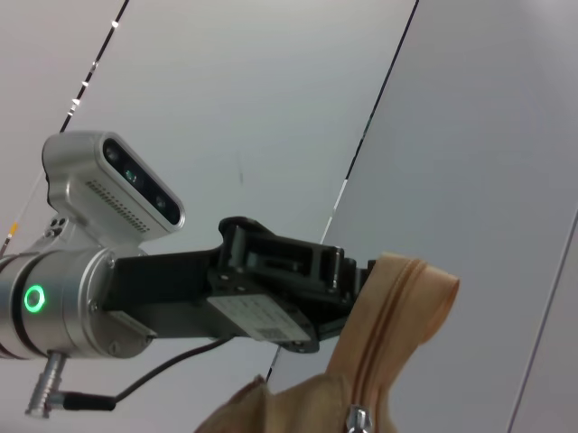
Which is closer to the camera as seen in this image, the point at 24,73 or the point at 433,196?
the point at 24,73

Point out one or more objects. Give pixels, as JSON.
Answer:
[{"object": "zipper", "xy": [384, 326]}, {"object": "silver slider", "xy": [358, 418]}]

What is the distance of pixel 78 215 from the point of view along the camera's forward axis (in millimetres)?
379

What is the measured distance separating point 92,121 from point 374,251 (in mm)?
440

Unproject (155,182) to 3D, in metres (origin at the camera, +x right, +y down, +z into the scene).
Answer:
(-0.105, -0.027, 0.412)

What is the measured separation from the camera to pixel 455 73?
89.4 cm

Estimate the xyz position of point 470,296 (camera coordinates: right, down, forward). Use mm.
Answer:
(215, 97, 677)

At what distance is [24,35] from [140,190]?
1.332ft

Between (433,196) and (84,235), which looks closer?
(84,235)

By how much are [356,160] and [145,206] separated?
61.2 centimetres

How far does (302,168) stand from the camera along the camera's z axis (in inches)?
35.31

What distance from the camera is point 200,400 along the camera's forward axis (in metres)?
0.825

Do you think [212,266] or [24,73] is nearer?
[212,266]

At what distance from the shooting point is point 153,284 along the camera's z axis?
0.296 m

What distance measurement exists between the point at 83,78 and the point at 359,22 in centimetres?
47.5

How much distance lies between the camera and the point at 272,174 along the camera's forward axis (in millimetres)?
866

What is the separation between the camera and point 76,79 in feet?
2.314

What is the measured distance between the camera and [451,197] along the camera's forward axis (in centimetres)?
78.0
